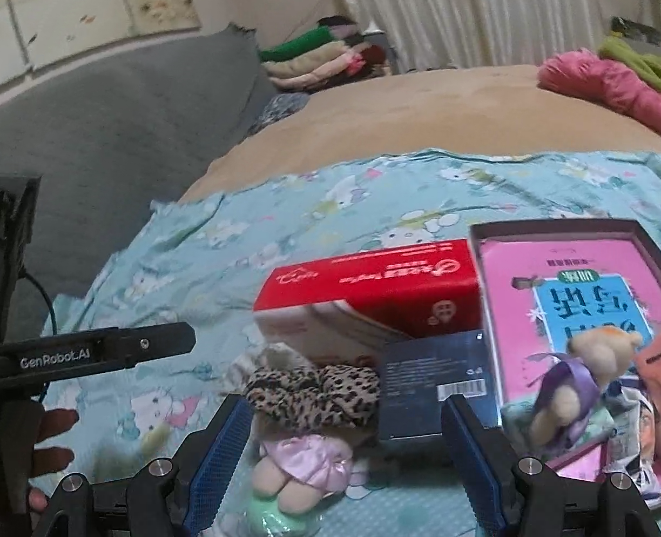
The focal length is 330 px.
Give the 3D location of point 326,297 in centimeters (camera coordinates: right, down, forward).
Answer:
(-0.3, 2.2, 24.5)

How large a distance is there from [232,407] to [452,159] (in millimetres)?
578

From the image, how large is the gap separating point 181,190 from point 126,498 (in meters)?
1.027

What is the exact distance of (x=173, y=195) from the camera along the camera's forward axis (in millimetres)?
913

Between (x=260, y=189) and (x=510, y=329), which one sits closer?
(x=510, y=329)

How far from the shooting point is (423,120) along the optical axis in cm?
78.6

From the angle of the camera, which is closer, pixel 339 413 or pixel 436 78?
pixel 339 413

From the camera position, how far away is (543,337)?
0.791ft

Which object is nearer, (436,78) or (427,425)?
(427,425)

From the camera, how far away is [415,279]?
230mm

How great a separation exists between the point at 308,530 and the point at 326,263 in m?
0.214

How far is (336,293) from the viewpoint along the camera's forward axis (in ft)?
0.806

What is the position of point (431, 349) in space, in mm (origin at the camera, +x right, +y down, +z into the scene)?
(68, 53, 211)

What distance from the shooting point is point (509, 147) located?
0.553m

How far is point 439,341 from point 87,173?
2.851ft

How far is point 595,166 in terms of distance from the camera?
16.93 inches

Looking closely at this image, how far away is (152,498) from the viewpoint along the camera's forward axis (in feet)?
0.192

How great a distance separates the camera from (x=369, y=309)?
23.3cm

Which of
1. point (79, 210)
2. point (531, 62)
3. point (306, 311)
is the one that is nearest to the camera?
point (306, 311)

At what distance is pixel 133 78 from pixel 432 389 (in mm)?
1194

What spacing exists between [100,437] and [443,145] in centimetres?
75.5

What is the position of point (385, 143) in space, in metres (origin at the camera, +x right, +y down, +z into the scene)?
(0.119, -0.282, 0.707)

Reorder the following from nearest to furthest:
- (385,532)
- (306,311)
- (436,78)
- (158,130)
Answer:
(385,532), (306,311), (158,130), (436,78)
